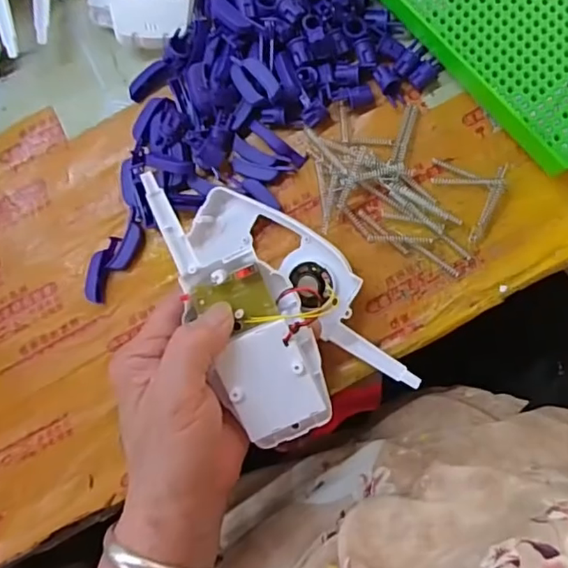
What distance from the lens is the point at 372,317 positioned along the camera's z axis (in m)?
0.345

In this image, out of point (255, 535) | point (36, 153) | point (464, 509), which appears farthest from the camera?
point (36, 153)

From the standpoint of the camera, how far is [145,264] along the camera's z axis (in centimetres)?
37.8

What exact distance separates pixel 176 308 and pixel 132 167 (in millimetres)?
110

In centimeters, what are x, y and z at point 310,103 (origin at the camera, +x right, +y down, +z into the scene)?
(1.8, -11.6, 34.4)

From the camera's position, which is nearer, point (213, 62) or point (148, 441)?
point (148, 441)

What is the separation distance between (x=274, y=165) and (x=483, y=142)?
136 mm

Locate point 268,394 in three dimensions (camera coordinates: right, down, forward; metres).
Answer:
(-0.006, 0.059, 0.314)

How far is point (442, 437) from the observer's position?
34.7 cm

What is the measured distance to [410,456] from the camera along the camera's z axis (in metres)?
0.337

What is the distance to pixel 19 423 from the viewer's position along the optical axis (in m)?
0.391

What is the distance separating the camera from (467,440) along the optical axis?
0.321 metres

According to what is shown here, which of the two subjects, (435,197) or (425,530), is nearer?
(425,530)

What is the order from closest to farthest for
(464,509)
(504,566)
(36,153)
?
1. (504,566)
2. (464,509)
3. (36,153)

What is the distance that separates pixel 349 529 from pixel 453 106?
25.7 cm

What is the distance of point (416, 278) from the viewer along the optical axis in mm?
341

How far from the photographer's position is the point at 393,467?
340 mm

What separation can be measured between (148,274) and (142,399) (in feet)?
0.346

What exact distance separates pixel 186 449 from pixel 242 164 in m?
0.177

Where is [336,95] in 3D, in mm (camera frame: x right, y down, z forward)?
(35, -123, 348)

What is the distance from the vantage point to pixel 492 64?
0.324 m

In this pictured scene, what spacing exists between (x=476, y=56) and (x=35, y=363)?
347 mm

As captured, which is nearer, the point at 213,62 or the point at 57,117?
the point at 213,62
